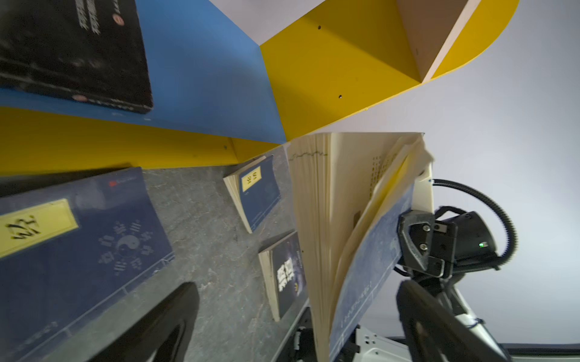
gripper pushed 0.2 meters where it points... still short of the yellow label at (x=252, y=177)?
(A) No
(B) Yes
B
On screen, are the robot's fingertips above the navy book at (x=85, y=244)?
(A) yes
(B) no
B
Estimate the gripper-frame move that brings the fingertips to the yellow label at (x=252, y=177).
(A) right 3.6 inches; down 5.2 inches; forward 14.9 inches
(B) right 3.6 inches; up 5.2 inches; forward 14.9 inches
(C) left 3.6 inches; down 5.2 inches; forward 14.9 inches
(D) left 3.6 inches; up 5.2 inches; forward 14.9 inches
C
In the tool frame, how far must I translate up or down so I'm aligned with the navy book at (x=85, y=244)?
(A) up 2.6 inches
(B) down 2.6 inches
B
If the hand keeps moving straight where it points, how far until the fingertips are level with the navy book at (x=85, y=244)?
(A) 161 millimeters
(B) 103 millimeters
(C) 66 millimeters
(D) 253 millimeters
B
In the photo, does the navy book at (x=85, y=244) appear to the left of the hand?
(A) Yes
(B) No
A
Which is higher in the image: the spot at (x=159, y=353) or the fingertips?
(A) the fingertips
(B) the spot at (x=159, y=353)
A
